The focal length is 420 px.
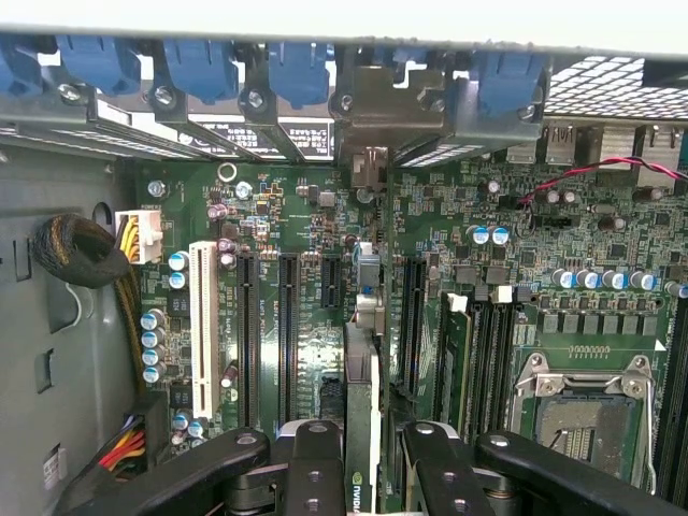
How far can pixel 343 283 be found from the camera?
0.689 ft

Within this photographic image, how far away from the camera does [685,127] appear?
0.17 metres

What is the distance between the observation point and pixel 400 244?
20.9cm

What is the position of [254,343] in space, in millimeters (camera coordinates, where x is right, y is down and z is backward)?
(-45, 40, -213)

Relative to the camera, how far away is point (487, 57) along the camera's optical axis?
81 millimetres

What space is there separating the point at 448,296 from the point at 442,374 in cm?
3.9

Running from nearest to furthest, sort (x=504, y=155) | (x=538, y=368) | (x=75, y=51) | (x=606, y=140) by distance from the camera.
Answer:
(x=75, y=51) → (x=606, y=140) → (x=504, y=155) → (x=538, y=368)

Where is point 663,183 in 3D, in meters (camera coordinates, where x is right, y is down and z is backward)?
(0.137, -0.034, -0.178)

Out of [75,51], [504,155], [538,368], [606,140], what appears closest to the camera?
[75,51]

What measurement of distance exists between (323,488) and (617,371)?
206mm

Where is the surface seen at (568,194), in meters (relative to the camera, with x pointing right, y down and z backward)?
(0.105, -0.032, -0.195)

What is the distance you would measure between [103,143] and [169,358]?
0.379 ft

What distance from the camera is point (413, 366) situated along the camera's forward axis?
0.21 meters

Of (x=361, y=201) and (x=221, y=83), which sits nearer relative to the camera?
(x=221, y=83)

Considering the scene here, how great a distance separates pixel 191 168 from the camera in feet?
0.66

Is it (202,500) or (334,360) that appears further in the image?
(334,360)

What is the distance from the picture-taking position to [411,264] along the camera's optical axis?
0.21 meters

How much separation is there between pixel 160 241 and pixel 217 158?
49mm

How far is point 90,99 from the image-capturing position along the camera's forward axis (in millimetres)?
94

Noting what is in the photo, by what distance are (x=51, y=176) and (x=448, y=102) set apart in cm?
14.2

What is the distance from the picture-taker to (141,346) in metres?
0.21

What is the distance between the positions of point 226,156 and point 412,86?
0.12m
